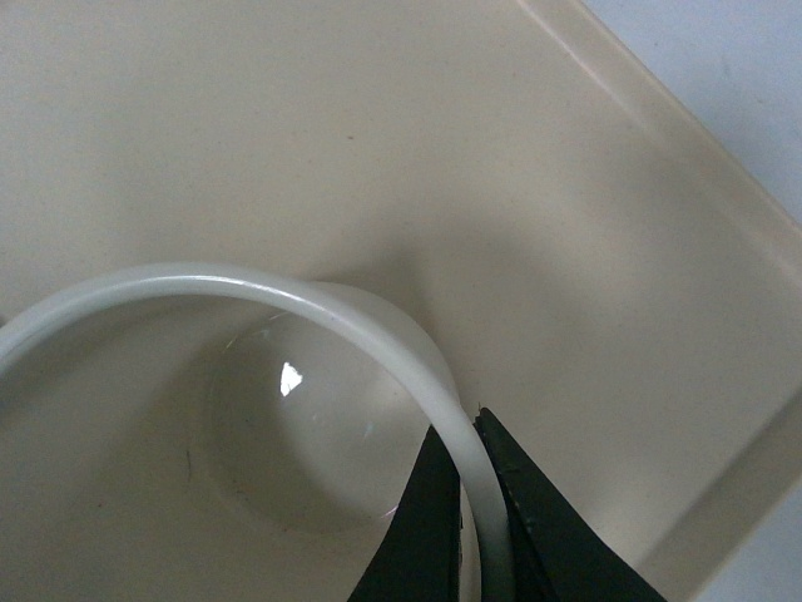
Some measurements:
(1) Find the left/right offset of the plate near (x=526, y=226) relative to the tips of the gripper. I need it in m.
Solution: right: 0.036 m
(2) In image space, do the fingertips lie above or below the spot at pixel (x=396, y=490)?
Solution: above
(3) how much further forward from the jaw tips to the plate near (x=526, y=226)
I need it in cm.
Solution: 9.1 cm
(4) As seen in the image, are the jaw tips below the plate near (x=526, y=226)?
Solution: yes
